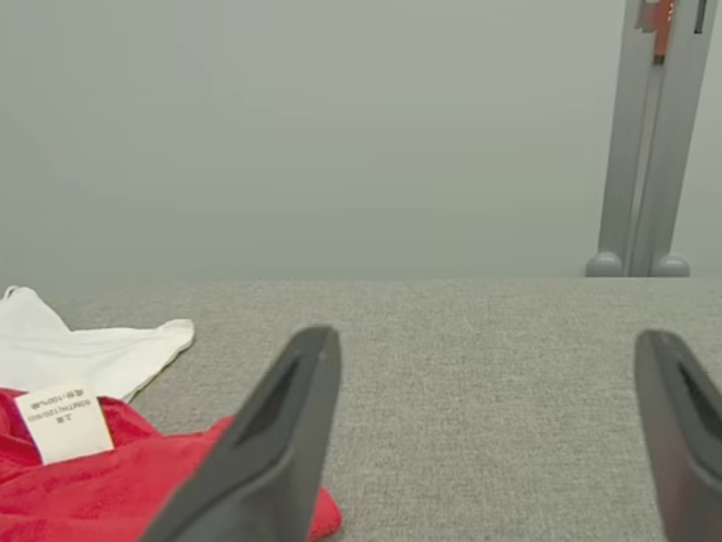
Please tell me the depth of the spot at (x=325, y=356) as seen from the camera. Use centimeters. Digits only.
9.7

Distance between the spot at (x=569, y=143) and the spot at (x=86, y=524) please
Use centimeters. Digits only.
57.6

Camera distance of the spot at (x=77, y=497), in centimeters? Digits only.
26.6

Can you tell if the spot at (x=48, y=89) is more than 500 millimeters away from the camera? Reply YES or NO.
YES

